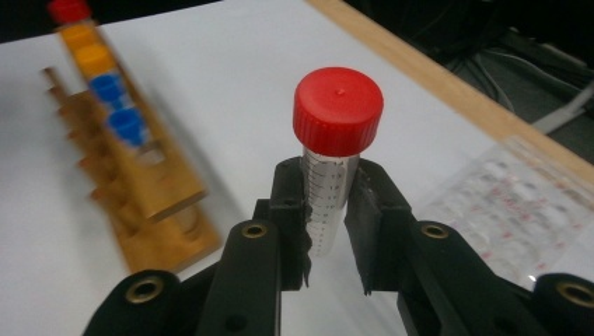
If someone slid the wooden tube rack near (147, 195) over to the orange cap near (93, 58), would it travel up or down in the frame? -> up
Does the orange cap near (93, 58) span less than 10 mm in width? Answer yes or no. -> no
